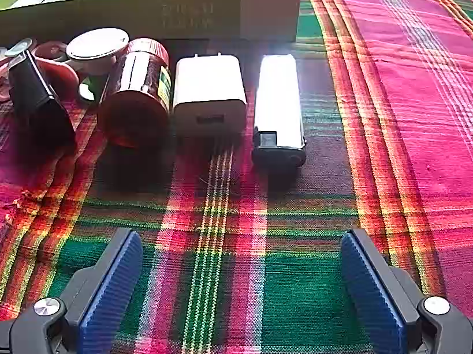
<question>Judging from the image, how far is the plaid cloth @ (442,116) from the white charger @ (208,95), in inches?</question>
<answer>5.1in</answer>
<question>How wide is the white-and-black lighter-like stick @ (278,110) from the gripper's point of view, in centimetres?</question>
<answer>2.2cm</answer>
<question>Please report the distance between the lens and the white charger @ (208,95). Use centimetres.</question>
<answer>15.4cm</answer>
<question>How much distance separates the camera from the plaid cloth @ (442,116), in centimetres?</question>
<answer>17.7cm</answer>
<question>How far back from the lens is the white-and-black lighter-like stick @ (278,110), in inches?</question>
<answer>6.5in</answer>
